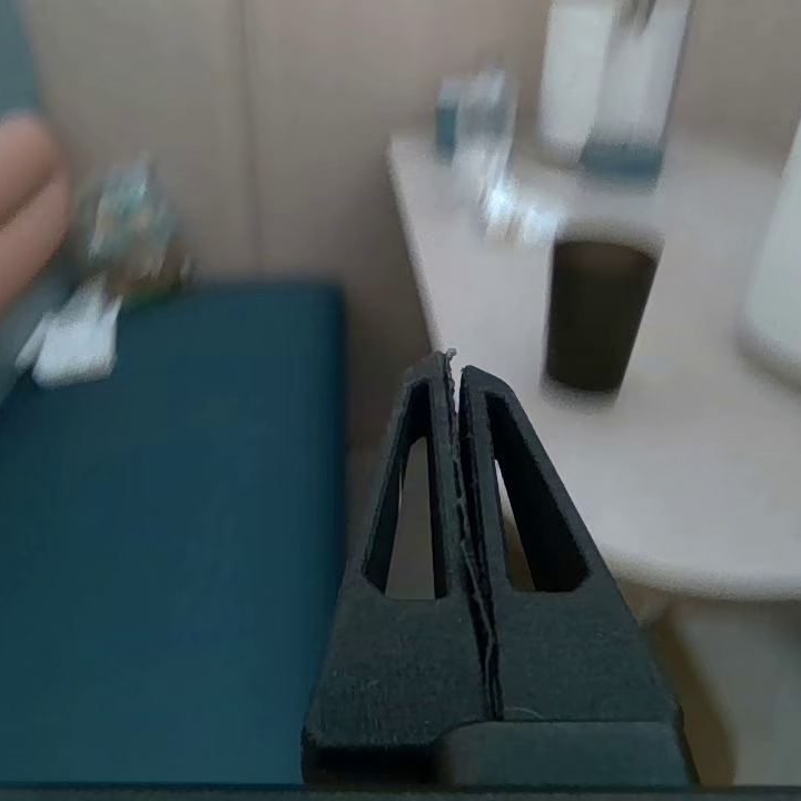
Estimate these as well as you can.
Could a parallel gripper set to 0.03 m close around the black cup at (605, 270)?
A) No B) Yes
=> A) No
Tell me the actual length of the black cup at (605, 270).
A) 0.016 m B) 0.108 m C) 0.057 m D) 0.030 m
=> B) 0.108 m
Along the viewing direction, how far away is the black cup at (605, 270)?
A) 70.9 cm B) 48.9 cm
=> B) 48.9 cm
